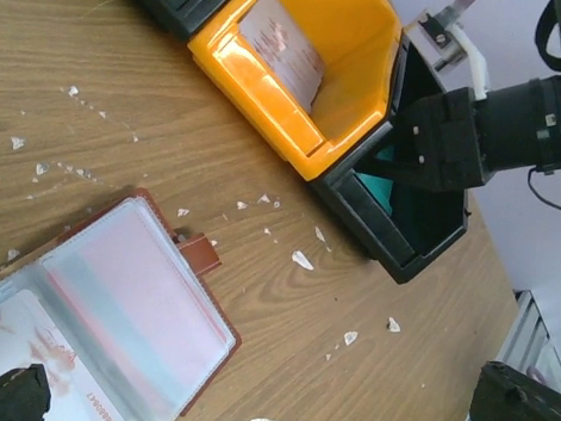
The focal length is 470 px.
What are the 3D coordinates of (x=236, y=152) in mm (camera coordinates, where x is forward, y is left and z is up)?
(318, 30, 39)

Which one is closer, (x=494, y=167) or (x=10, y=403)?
(x=10, y=403)

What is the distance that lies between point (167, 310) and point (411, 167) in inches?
8.35

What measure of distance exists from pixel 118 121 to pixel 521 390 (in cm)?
23.0

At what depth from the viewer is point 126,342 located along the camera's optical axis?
0.665ft

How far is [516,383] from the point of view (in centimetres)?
8.2

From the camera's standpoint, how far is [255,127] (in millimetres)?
313

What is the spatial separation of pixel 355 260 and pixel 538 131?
6.26 inches

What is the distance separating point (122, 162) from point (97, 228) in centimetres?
5.0

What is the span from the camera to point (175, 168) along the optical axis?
0.273m

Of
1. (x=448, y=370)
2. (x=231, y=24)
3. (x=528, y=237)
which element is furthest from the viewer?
(x=528, y=237)

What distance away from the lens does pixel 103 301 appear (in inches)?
7.90

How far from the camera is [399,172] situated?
1.163 ft

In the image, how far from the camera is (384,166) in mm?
363

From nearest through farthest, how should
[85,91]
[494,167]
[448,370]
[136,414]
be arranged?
1. [136,414]
2. [85,91]
3. [494,167]
4. [448,370]

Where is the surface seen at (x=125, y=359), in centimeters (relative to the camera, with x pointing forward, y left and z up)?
(20.0, 6.8, -6.6)

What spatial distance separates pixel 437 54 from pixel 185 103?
18.6 cm

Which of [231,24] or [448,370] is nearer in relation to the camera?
[231,24]

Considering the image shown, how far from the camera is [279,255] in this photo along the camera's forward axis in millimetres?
318

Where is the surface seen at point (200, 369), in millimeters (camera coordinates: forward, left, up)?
(227, 40, -79)

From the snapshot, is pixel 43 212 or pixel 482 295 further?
pixel 482 295

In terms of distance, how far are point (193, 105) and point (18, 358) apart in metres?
0.186

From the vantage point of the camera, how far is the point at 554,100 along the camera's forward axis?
0.993ft
